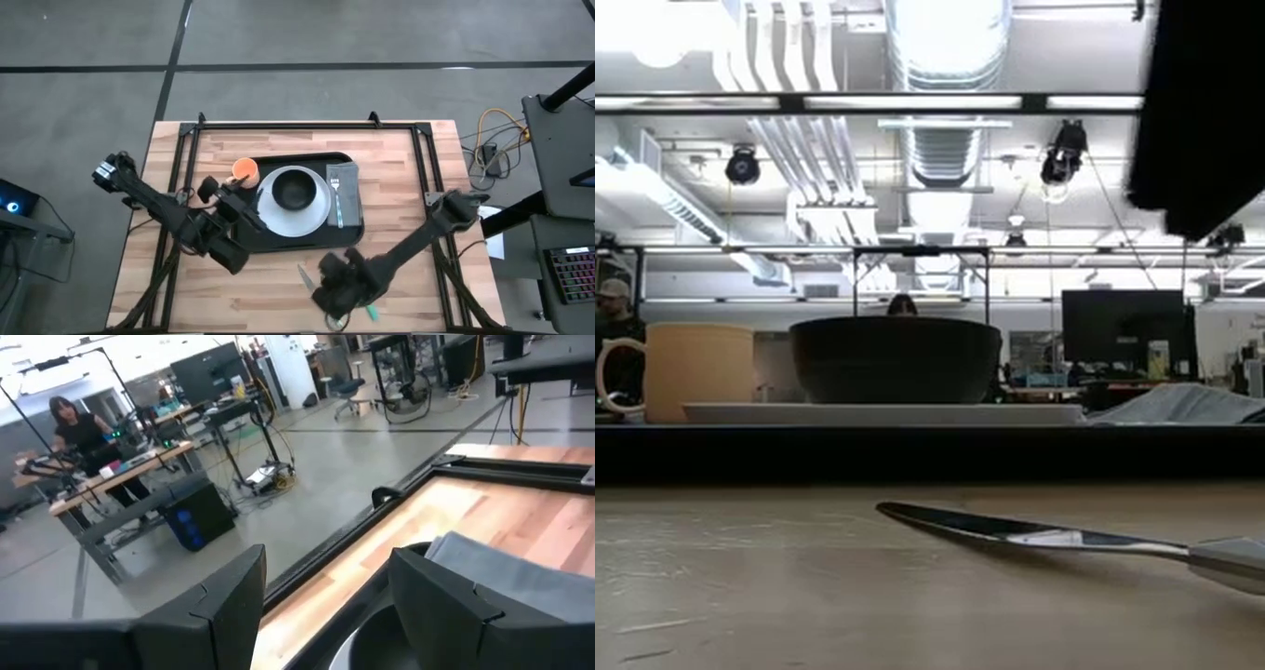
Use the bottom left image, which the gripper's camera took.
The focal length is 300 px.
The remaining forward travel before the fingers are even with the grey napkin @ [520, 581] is 245 millimeters.
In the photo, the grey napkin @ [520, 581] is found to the right of the gripper.
